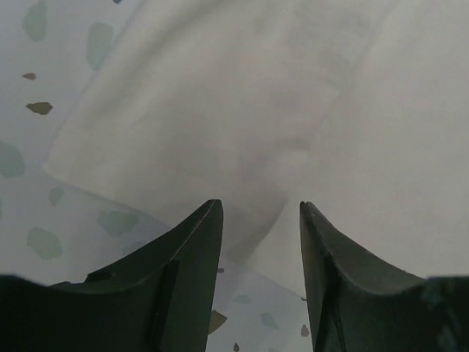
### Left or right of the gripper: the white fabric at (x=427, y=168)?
Relative to the end effector, the white fabric at (x=427, y=168) falls on the right.

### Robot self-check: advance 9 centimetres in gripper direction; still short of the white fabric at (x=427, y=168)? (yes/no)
No

